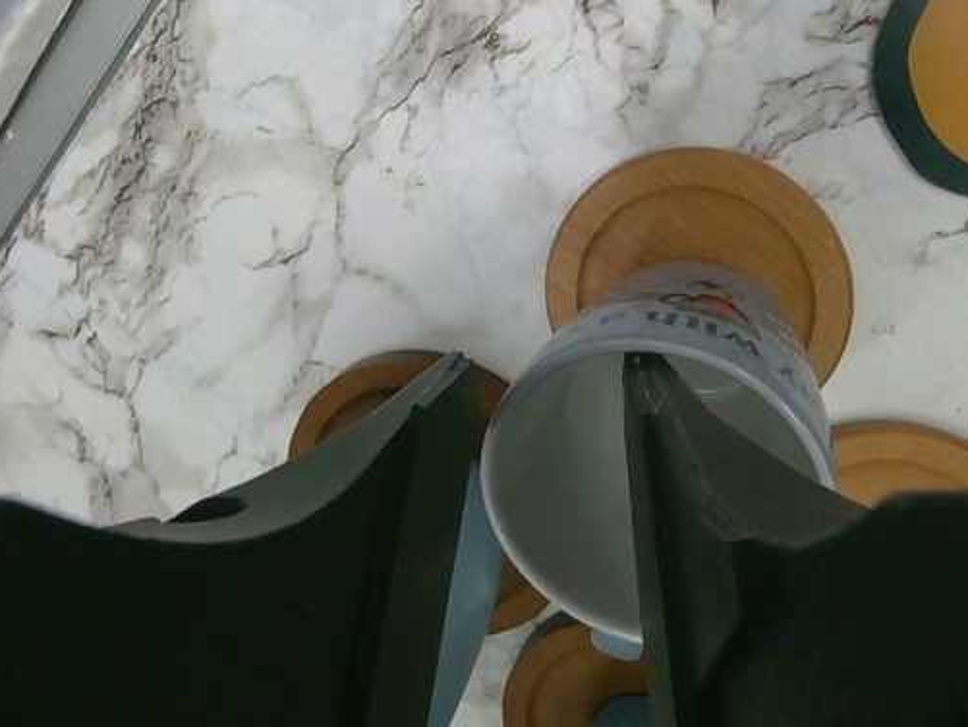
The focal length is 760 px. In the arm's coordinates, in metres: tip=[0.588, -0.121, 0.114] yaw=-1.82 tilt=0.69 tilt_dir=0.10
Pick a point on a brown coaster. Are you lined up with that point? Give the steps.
Brown coaster: pixel (690, 203)
Spot straight below the gripper: (548, 367)
Gap right in the image ≈ 0.016 m
Gap up in the image ≈ 0.022 m
Image right, in the arm's axes = (cos(yaw), sin(yaw)) = (cos(-1.82), sin(-1.82)) = (-0.247, -0.969)
Image up, in the arm's axes = (-sin(yaw), cos(yaw)) = (0.969, -0.247)
Move = gap right * image right + gap up * image up = 0.016 * (-0.247, -0.969) + 0.022 * (0.969, -0.247) = (0.017, -0.021) m
New position = tip + move = (0.588, -0.121) + (0.017, -0.021) = (0.605, -0.142) m
Length of the move = sqrt(0.017^2 + (-0.021)^2) = 0.027 m
Lined up (within 0.02 m)? 0.027 >= 0.02, so no
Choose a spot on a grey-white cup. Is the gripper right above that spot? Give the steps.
Grey-white cup: pixel (553, 470)
Spot straight below the gripper: (548, 367)
Gap right in the image ≈ -0.002 m
Gap up in the image ≈ -0.027 m
Image right, in the arm's axes = (cos(yaw), sin(yaw)) = (cos(-1.82), sin(-1.82)) = (-0.247, -0.969)
Image up, in the arm's axes = (-sin(yaw), cos(yaw)) = (0.969, -0.247)
Move = gap right * image right + gap up * image up = -0.002 * (-0.247, -0.969) + (-0.027) * (0.969, -0.247) = (-0.026, 0.009) m
New position = tip + move = (0.588, -0.121) + (-0.026, 0.009) = (0.562, -0.112) m
Length of the move = sqrt((-0.026)^2 + 0.009^2) = 0.028 m
Lined up (within 0.02 m)? 0.028 >= 0.02, so no
